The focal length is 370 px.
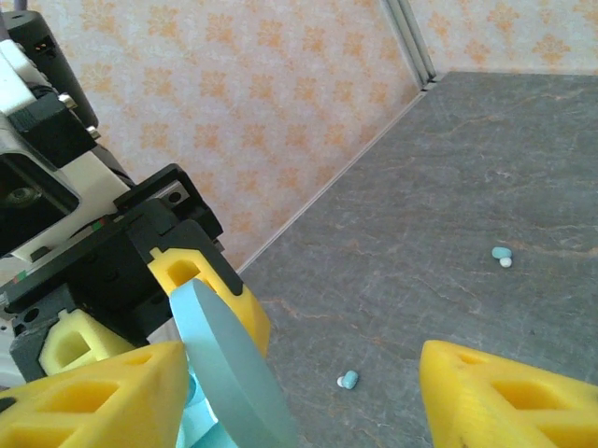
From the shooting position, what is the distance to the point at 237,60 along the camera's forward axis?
0.671 m

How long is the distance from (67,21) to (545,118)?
0.734 metres

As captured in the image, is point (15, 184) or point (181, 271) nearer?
point (15, 184)

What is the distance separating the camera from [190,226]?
0.150m

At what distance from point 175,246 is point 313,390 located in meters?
0.391

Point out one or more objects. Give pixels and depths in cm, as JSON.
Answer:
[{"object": "lid", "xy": [229, 364], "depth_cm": 8.7}]

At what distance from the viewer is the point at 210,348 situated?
0.089 meters

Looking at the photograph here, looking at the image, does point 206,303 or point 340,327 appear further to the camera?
point 340,327

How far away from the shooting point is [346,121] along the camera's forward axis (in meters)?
0.819

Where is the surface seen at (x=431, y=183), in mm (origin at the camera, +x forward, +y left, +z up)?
(594, -209, 61)

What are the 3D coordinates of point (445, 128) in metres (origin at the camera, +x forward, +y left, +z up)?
(0.665, -0.260, 0.169)

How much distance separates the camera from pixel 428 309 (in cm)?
45.4

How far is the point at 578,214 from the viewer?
16.72 inches

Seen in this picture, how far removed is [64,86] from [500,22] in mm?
689

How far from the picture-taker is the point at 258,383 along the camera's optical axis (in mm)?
96

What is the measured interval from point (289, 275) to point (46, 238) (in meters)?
0.503

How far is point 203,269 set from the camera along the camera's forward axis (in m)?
0.142
